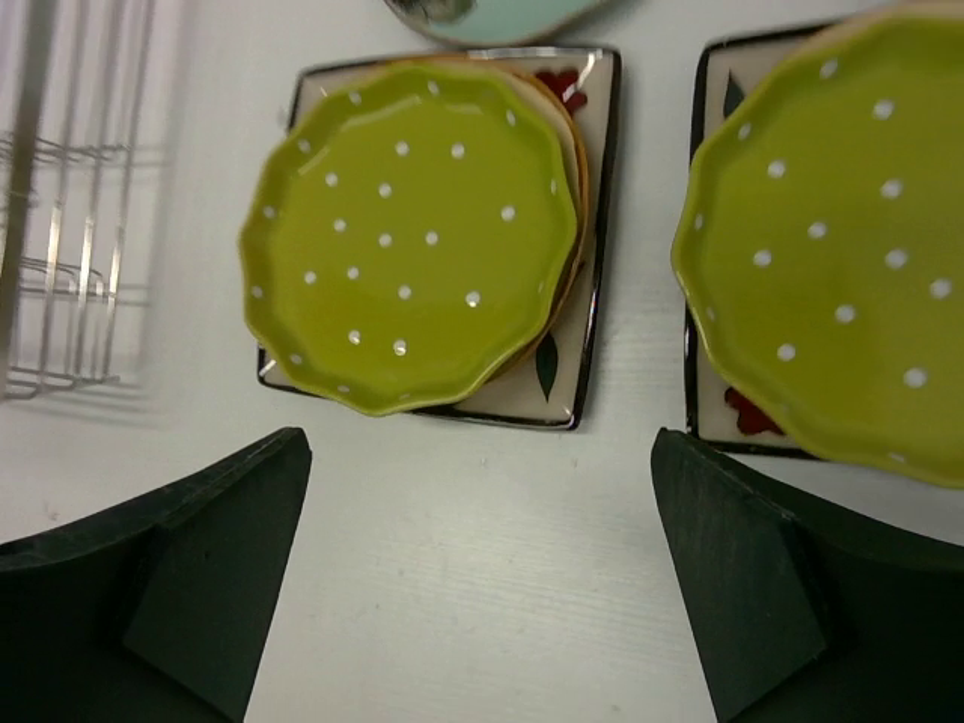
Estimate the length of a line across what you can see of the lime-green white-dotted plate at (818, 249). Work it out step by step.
Real size ≈ 17.4 cm
Edges: (817, 51), (817, 454)
Size in the image = 454 − 51 = 403 px
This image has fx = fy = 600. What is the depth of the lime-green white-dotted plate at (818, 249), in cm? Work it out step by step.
Distance from the camera = focal length × real size / size in the image = 600 × 17.4 / 403 = 25.9 cm
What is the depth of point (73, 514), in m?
0.455
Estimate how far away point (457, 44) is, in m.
0.348
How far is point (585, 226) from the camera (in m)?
0.296
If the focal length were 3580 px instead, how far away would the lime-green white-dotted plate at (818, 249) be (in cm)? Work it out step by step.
Distance from the camera = focal length × real size / size in the image = 3580 × 17.4 / 403 = 154.6 cm
